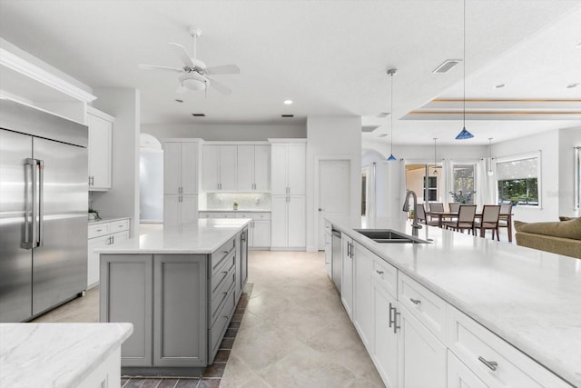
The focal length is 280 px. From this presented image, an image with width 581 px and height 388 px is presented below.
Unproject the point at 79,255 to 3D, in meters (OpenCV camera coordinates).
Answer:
(-2.35, 0.69, 3.08)

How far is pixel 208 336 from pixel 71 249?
7.11 feet

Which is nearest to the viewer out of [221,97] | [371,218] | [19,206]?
[19,206]

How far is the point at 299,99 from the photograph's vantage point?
4.77 metres

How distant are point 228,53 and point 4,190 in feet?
8.05

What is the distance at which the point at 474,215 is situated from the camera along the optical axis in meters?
6.18

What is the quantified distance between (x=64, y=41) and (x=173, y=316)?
315 cm

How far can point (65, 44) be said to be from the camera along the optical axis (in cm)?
303

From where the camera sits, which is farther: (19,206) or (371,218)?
(371,218)

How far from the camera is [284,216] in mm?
5949

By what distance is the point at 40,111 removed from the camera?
8.39ft

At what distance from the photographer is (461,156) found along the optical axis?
360 inches

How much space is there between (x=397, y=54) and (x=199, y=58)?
2331 millimetres

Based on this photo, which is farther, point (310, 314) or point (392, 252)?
point (310, 314)

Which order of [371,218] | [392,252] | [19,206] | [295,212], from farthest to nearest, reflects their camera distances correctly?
1. [295,212]
2. [371,218]
3. [19,206]
4. [392,252]

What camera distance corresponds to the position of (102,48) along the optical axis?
3.10m

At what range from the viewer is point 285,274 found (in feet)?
13.7

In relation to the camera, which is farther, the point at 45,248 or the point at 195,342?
the point at 45,248

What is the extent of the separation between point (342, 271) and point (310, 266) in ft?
6.09

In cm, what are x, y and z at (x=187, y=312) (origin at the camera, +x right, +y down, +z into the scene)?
(-67, 77, 180)

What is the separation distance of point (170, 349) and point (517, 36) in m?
4.06

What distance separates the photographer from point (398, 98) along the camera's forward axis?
15.1 feet

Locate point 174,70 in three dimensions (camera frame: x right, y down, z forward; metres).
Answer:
(-1.08, -1.15, 2.59)
